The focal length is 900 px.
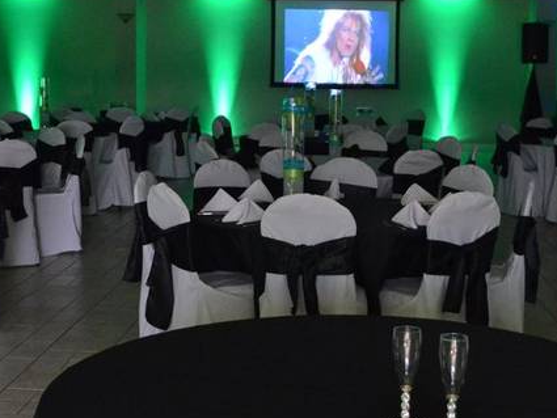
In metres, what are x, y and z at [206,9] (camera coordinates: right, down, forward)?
(-1.34, -3.69, 16.48)

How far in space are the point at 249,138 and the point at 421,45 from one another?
26.1 feet

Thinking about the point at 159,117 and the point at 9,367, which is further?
the point at 159,117

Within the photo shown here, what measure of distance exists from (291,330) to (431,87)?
14.5 m

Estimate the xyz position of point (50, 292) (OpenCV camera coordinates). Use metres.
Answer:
(-1.60, 0.58, 6.46)

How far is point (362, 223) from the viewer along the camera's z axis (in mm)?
4689

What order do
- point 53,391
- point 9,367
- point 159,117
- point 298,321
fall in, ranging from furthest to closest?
point 159,117 → point 9,367 → point 298,321 → point 53,391

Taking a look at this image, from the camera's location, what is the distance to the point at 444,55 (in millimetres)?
16439

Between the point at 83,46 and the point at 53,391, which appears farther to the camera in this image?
the point at 83,46

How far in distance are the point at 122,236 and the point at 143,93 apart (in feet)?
28.0

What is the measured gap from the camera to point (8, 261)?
7286 millimetres

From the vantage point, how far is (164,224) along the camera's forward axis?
174 inches

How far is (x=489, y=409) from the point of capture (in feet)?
6.44

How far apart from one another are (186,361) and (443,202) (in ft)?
7.54

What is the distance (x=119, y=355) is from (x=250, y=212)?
2394 millimetres

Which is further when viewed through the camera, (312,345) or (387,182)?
(387,182)

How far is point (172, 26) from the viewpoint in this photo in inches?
652

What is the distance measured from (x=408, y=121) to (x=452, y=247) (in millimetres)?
7319

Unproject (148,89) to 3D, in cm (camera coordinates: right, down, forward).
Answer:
(-242, -223, 1676)

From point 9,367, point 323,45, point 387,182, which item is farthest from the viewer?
point 323,45

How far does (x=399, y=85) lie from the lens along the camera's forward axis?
16.4 metres

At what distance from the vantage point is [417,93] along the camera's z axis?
16.5 metres

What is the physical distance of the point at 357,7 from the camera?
16.2 meters
